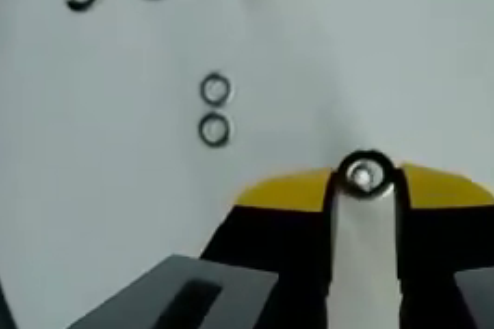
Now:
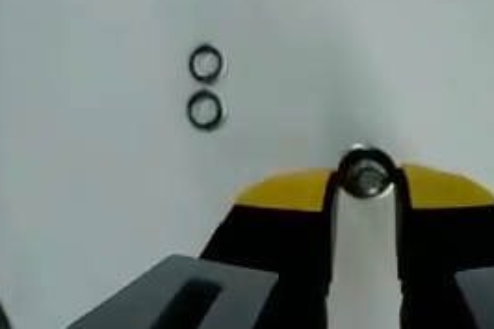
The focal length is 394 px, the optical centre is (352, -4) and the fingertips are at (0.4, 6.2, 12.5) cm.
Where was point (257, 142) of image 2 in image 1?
[260, 156]
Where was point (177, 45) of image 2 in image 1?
[187, 74]
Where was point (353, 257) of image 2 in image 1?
[353, 257]
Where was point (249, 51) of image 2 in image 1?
[256, 77]
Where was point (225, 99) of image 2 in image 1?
[233, 120]
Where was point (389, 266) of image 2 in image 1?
[388, 266]
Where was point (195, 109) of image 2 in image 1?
[205, 129]
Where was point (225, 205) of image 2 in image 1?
[226, 206]
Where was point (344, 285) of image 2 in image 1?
[344, 285]
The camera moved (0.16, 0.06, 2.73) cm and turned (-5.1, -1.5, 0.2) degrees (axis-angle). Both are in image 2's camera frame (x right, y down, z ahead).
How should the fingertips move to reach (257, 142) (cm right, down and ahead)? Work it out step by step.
Match in image 1: (260, 156)
Lens distortion: too large to triangulate
Estimated depth: about 16.1 cm
Right of the camera: about -4.2 cm
Down from the camera: about 6.4 cm
From the fingertips = (right, down, depth) - fingertips = (-4.2, 6.4, 16.1) - (0.4, 6.2, 12.5) = (-4.6, 0.2, 3.6) cm
Between the fingers? no
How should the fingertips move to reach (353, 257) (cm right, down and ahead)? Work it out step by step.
Match in image 1: (353, 257)
Lens distortion: too large to triangulate
Estimated depth: about 14.1 cm
Right of the camera: about 0.0 cm
Down from the camera: about 11.0 cm
From the fingertips = (right, down, depth) - fingertips = (0.0, 11.0, 14.1) - (0.4, 6.2, 12.5) = (-0.4, 4.8, 1.6) cm
Between the fingers? no
